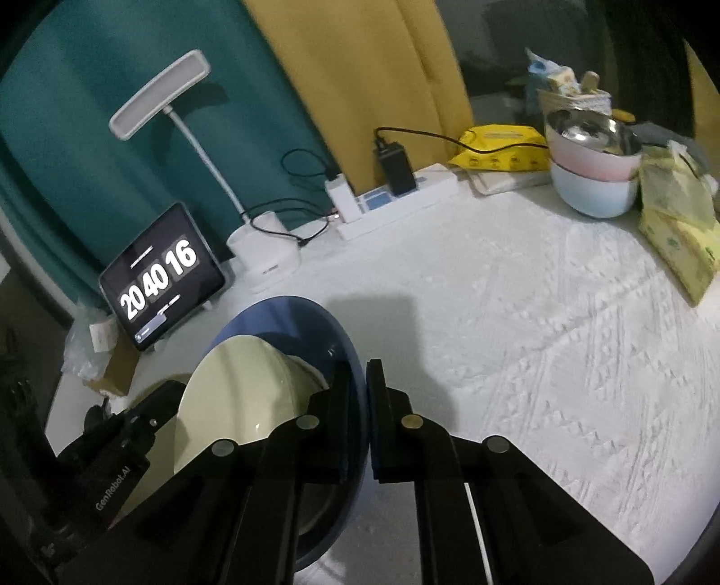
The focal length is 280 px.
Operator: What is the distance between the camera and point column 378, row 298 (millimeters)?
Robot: 290
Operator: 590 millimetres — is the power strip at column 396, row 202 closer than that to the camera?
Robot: Yes
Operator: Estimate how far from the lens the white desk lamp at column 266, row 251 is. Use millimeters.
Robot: 398
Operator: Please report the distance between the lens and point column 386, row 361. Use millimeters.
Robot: 236
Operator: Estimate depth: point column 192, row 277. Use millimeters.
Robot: 404
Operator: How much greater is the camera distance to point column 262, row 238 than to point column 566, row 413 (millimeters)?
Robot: 247
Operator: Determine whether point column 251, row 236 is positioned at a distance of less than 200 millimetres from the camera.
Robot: No
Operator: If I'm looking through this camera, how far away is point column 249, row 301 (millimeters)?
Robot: 387
